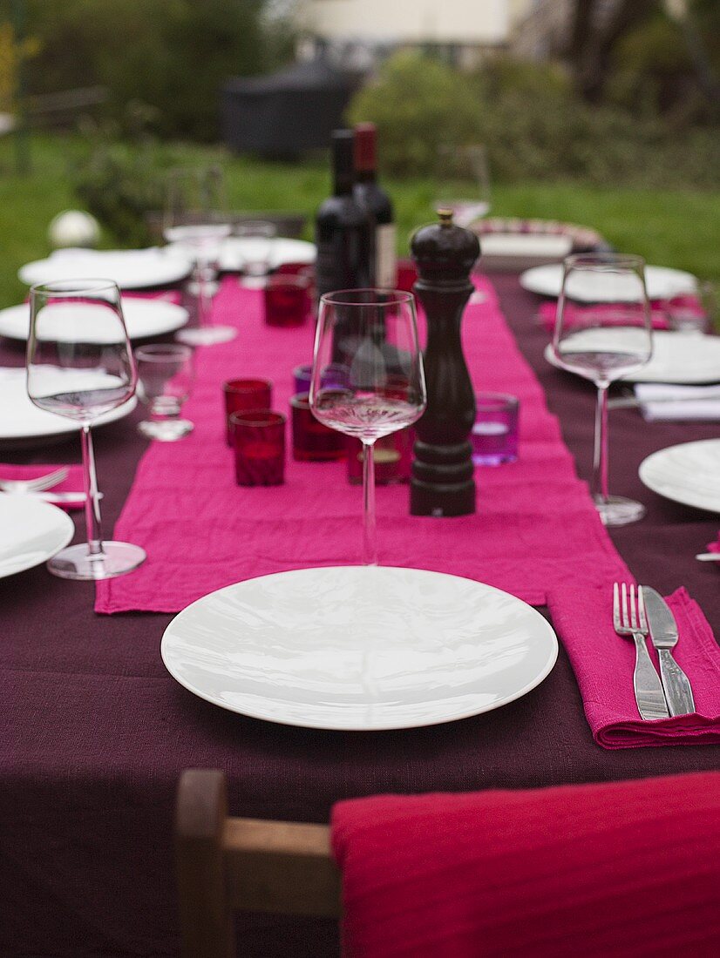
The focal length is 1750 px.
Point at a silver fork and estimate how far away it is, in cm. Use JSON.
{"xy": [642, 660], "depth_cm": 134.8}
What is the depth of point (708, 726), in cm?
126.5
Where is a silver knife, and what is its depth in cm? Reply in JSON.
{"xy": [664, 652], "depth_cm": 135.8}
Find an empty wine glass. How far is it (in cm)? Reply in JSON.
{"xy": [82, 394], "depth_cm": 153.2}
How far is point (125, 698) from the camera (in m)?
1.323
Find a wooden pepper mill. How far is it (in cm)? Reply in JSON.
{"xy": [444, 374], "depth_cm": 168.7}
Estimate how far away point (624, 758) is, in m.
1.250
